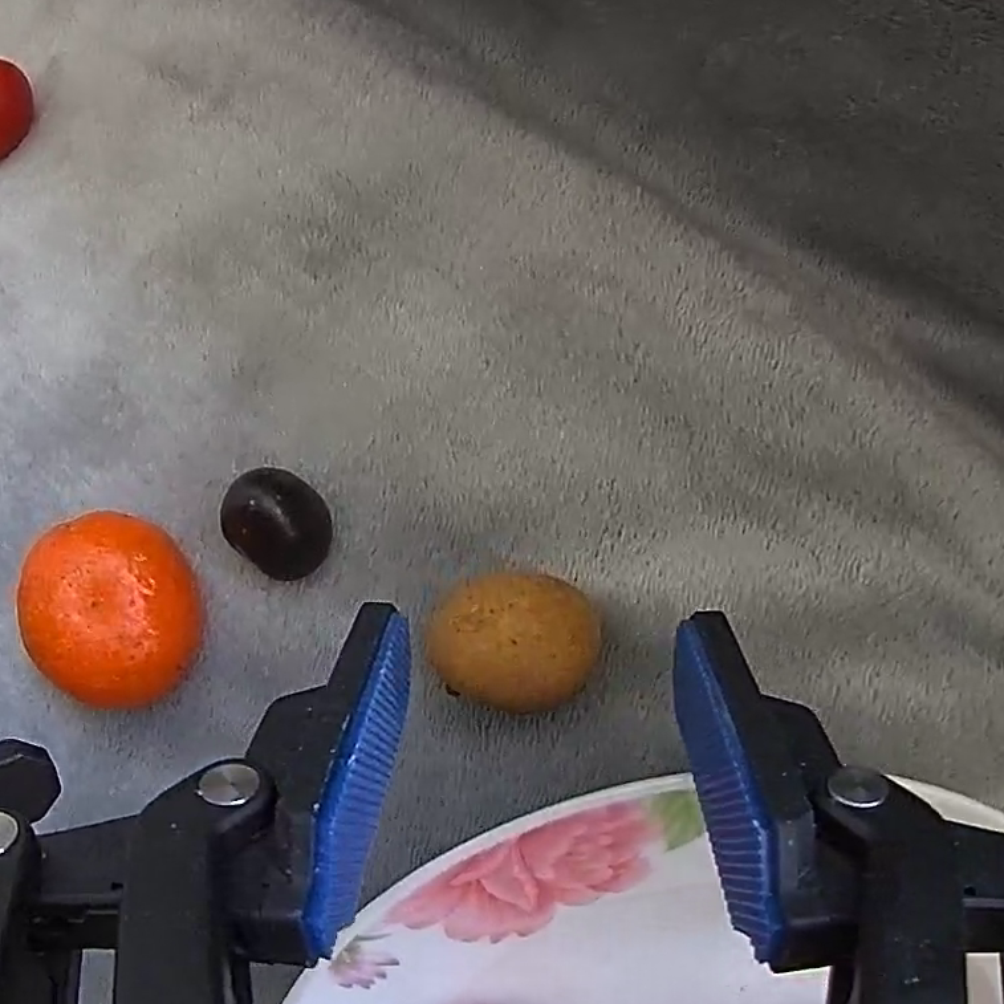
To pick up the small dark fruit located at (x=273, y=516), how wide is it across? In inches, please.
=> 0.9 in.
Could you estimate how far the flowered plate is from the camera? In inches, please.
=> 5.0 in.
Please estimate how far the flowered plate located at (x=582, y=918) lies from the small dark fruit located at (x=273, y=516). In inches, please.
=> 3.7 in.
